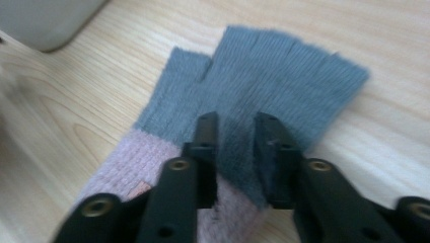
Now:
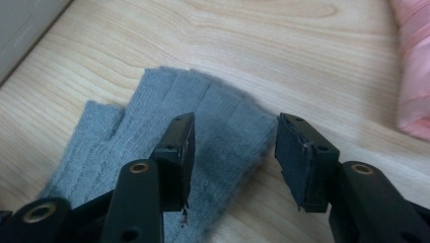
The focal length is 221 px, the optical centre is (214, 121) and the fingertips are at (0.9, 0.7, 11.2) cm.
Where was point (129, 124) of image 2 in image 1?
[219, 69]
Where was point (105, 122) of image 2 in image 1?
[196, 65]
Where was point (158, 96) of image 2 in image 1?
[245, 48]
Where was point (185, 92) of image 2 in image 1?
[272, 46]
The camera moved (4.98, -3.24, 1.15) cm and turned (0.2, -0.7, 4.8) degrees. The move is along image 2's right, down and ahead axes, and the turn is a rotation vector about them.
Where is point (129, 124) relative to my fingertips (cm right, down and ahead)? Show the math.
Match in image 1: (219, 69)
Lens distortion: small
Corrected for the turn = (219, 69) rotated by (-0.2, 0.7, -4.8) degrees = (217, 69)
Disparity in x = 217 - 129 = 88 px
Pixels from centre = 217 - 214 = 3 px
Depth = (focal length * move right - pixels from centre * move ahead) / disparity = (221 * 4.98 - 3 * 1.15) / 88 = (1100.58 - 3.45) / 88 = 1097.13 / 88 = 12.5 cm
Right of the camera = (x - centre x) * depth / focal length = (129 - 214) * 12.5 / 221 = -4.8 cm
Down from the camera = (y - centre y) * depth / focal length = (124 - 121) * 12.5 / 221 = 0.2 cm
Offset = (right, down, depth) - fingertips = (-4.8, 0.2, 12.5) - (0.9, 0.7, 11.2) = (-5.7, -0.5, 1.3) cm
If I closed now, would that point be between the fingertips? no
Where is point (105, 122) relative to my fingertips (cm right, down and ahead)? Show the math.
Match in image 1: (196, 65)
Lens distortion: small
Corrected for the turn = (196, 65) rotated by (-0.2, 0.7, -4.8) degrees = (194, 67)
Disparity in x = 194 - 105 = 89 px
Pixels from centre = 194 - 214 = -20 px
Depth = (focal length * move right - pixels from centre * move ahead) / disparity = (221 * 4.98 - (-20) * 1.15) / 89 = (1100.58 - (-23)) / 89 = 1123.58 / 89 = 12.6 cm
Right of the camera = (x - centre x) * depth / focal length = (105 - 214) * 12.6 / 221 = -6.2 cm
Down from the camera = (y - centre y) * depth / focal length = (122 - 121) * 12.6 / 221 = 0.1 cm
Offset = (right, down, depth) - fingertips = (-6.2, 0.1, 12.6) - (0.9, 0.7, 11.2) = (-7.1, -0.6, 1.4) cm
If I closed now, would that point be between the fingertips? no
